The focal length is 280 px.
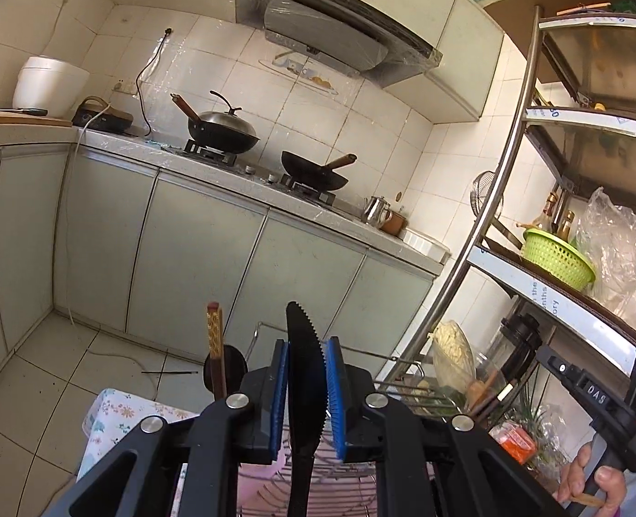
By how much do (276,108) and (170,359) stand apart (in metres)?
1.263

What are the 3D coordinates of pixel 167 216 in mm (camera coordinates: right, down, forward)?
(-483, -141, 813)

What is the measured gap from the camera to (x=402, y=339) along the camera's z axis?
4.032 ft

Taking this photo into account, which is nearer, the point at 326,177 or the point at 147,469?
the point at 147,469

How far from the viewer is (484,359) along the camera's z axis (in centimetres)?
61.5

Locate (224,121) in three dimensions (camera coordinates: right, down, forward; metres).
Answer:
(-0.357, -0.535, 0.966)

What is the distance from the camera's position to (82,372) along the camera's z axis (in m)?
0.671

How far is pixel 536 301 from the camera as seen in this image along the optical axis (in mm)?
388

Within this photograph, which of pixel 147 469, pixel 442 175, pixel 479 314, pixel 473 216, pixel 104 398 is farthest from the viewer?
pixel 442 175

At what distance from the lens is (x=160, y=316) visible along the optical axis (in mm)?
920

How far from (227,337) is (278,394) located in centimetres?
102.8

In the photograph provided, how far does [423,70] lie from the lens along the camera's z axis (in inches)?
38.38

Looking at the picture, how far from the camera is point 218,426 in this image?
6.4 cm

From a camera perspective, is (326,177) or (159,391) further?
(326,177)

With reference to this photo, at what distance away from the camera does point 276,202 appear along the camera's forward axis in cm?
88.5

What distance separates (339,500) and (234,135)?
1.121 meters

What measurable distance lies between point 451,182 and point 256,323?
1099 millimetres

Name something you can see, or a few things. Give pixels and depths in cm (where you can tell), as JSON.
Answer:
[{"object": "black serrated knife", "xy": [303, 385], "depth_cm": 10.8}, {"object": "wire rack", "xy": [333, 490]}]
